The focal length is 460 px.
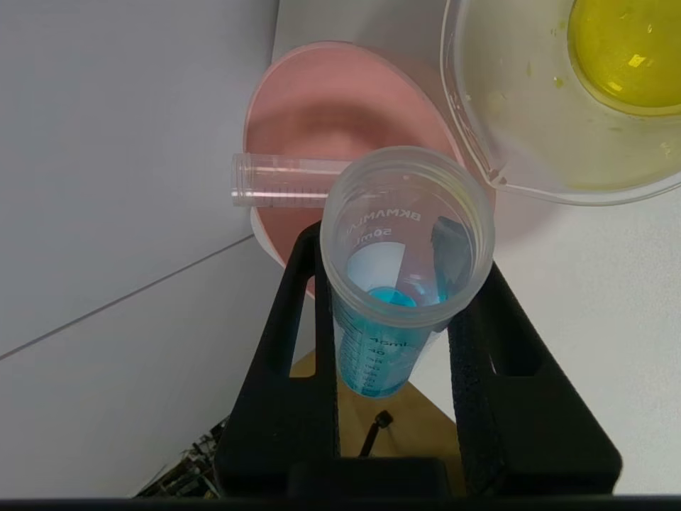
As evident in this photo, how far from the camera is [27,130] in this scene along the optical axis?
9.39 inches

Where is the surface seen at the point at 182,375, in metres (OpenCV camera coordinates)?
(-0.183, 0.140, 0.536)

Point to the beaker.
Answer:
(537, 150)

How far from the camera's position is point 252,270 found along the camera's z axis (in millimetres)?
509

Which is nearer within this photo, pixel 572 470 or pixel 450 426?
pixel 572 470

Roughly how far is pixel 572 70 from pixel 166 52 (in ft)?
0.72

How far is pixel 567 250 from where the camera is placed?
9.74 inches

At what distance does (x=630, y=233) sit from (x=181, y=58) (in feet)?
0.89

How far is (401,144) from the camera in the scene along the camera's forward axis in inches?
11.07

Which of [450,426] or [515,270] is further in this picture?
[450,426]

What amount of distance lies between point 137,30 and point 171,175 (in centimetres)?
10.6

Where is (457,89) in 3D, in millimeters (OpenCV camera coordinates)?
(35, -50, 137)

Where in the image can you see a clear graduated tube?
(274, 179)

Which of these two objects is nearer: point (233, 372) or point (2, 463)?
point (2, 463)

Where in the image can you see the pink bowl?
[324,107]

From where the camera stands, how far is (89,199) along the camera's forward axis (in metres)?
0.29

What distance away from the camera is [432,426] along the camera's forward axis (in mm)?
1650

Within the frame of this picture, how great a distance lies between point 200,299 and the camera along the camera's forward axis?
0.46 meters

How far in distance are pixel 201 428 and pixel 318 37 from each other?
0.59 metres

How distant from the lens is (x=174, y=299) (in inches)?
16.90
